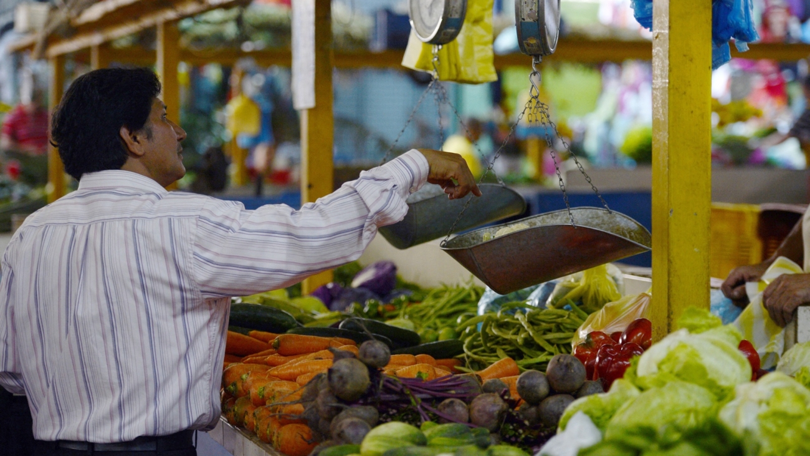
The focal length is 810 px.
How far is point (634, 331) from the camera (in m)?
2.588
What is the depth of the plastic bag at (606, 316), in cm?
300.4
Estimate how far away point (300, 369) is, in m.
2.602
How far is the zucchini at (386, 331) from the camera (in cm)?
338.7
